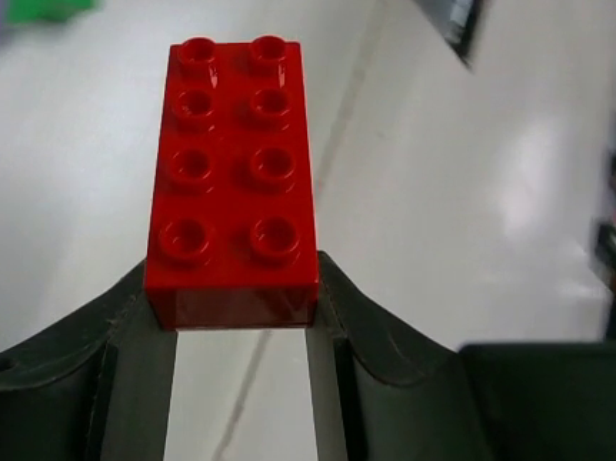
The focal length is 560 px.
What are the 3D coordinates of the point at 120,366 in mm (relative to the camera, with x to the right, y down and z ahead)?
(-29, 21, 86)

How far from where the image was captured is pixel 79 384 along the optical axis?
6.7 centimetres

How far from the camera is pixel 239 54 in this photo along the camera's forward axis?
0.129 m

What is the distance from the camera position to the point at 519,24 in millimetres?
603

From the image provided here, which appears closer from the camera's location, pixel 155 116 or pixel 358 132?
pixel 155 116

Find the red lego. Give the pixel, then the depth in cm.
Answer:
(233, 184), 11.1 cm

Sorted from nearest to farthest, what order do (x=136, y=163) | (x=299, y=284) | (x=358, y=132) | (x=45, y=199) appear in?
(x=299, y=284) < (x=45, y=199) < (x=136, y=163) < (x=358, y=132)

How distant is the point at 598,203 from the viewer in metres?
0.797

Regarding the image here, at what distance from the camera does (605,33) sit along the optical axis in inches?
31.07

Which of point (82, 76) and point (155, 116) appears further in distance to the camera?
point (155, 116)

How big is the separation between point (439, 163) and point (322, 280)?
0.409 m

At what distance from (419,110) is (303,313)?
39.7 centimetres

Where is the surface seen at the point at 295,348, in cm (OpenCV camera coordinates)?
(-0.9, 8.1, 39.1)

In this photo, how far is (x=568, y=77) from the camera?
702 mm

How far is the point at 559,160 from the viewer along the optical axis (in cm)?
69.6

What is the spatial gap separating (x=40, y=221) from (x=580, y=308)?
705 mm

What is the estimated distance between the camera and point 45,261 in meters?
0.269

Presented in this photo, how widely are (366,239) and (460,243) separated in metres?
0.140
